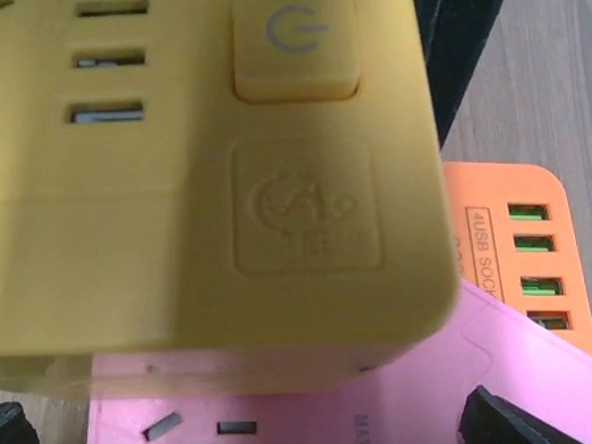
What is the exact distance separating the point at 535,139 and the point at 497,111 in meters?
0.022

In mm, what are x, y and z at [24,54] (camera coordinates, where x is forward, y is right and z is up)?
(48, -26, 16)

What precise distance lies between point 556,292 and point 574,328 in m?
0.011

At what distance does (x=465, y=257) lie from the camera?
13.7 cm

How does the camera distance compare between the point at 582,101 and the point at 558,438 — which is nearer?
the point at 558,438

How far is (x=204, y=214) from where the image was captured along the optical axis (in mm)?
44

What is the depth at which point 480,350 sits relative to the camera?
0.103m

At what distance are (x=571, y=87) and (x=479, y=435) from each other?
0.228m

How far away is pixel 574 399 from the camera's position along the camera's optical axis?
3.99 inches

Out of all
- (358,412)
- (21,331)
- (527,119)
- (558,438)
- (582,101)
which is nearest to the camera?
(21,331)

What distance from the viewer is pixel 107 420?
3.56 inches

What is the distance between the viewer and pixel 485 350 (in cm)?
10.3

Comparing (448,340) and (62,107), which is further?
(448,340)

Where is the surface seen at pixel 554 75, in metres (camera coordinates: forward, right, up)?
(0.261, 0.122, 0.069)

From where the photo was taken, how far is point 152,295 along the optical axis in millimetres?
41

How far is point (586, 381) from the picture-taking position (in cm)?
10.3
